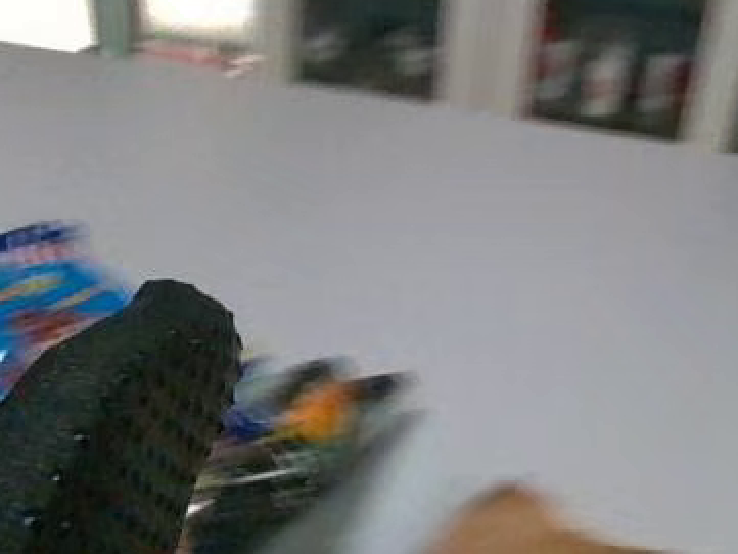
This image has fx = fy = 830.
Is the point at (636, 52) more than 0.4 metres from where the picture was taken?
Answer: Yes
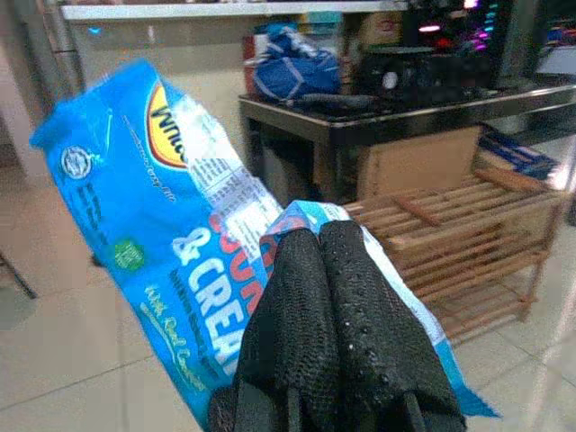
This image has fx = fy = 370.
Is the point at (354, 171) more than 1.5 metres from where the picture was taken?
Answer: No
